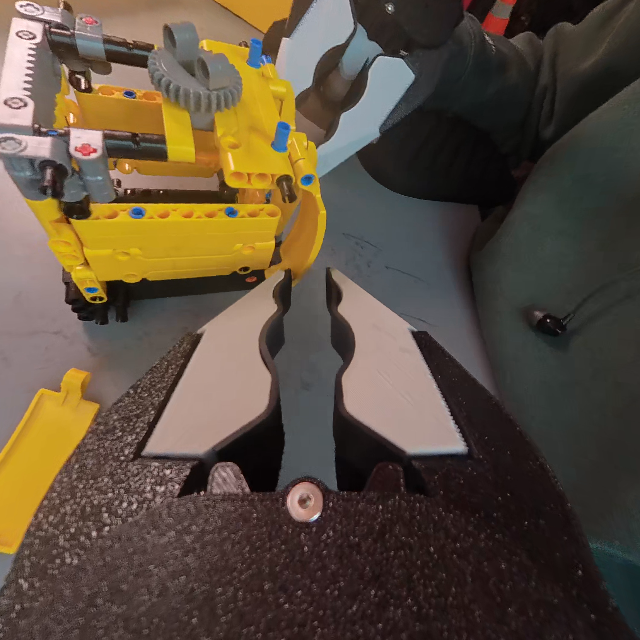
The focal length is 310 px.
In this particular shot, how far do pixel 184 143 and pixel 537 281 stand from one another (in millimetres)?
213

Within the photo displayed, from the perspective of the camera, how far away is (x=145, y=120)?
5.00 inches

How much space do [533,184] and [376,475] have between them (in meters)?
0.25

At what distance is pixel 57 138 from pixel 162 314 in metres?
0.10

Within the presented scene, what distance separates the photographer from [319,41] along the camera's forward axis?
15.8cm

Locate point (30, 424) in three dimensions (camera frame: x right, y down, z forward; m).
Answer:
(-0.117, 0.041, 0.125)

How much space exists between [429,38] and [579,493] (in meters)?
0.26

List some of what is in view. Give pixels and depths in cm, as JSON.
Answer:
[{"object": "yellow toy-brick model", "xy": [176, 231], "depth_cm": 11.2}, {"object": "loose yellow curved panel", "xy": [23, 468], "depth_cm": 12.0}, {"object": "grey gear", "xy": [196, 82], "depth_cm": 9.4}]

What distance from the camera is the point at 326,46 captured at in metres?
0.16

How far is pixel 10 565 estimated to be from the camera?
0.368 ft

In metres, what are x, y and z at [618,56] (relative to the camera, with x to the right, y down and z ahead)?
(0.245, -0.218, 0.251)

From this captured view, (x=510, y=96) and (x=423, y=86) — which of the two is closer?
(x=423, y=86)

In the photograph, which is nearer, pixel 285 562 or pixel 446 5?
pixel 285 562

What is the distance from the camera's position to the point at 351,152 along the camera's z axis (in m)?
0.18

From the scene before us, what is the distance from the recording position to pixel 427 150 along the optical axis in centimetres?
28.5

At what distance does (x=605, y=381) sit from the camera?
0.17m

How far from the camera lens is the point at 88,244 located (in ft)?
0.35

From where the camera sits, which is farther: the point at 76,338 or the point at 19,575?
the point at 76,338
